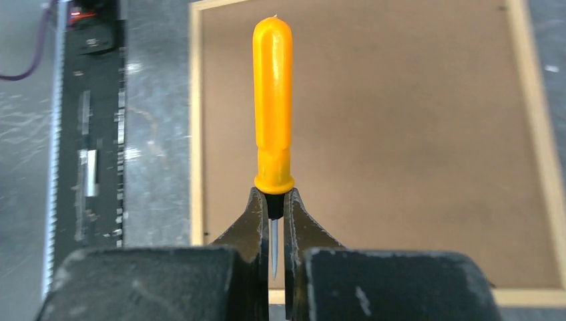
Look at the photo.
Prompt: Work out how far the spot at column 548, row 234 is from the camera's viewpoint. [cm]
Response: That's 30 cm.

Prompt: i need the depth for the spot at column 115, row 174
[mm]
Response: 422 mm or so.

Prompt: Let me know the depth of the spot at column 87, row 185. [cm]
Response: That's 43 cm.

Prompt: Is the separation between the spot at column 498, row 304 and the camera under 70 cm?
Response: yes

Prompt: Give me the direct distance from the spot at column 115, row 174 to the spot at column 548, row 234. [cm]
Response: It comes to 54 cm.

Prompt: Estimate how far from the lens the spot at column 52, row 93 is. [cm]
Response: Maybe 46 cm.

